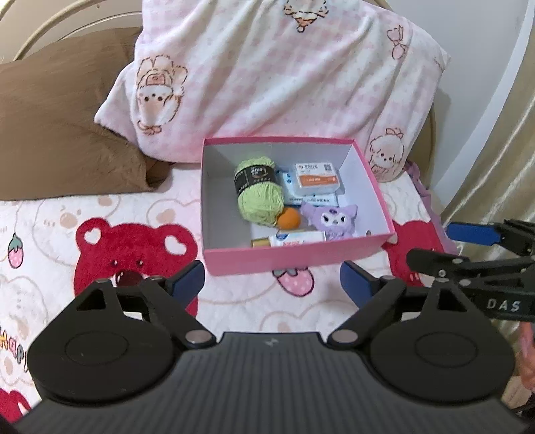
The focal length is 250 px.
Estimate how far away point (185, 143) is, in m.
0.406
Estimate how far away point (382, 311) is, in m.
0.071
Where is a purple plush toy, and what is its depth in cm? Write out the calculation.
Pixel: (337, 223)
Opposite edges: (308, 220), (354, 223)
Size in the image = √((354 − 308)² + (223 − 220)²) = 46 px
Physical size ≈ 8.2 cm
Distance = focal length × physical size ÷ size in the image = 250 × 8.2 ÷ 46 = 44.6 cm
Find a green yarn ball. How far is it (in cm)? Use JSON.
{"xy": [260, 202], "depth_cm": 38.5}
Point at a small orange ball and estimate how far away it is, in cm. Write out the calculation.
Pixel: (288, 220)
Opposite edges: (277, 218), (300, 218)
Size in the image = 300 − 277 = 23 px
Physical size ≈ 3.9 cm
Distance = focal length × physical size ÷ size in the image = 250 × 3.9 ÷ 23 = 42.4 cm
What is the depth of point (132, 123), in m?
0.369
